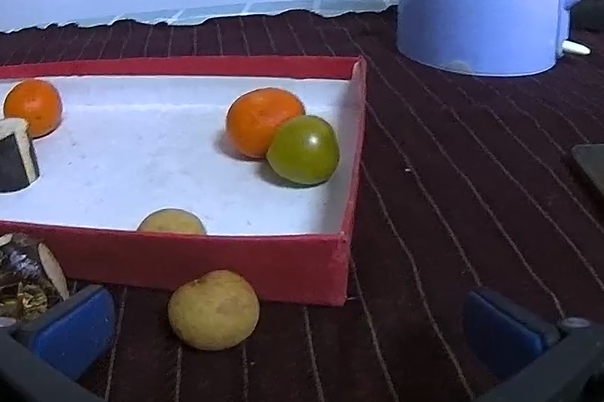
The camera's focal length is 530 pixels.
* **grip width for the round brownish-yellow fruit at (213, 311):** 1.2 inches.
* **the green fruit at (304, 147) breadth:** 1.3 inches.
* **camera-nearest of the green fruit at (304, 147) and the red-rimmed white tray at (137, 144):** The green fruit.
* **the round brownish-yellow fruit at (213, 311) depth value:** 6.7 inches.
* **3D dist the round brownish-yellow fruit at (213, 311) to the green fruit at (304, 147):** 4.2 inches.
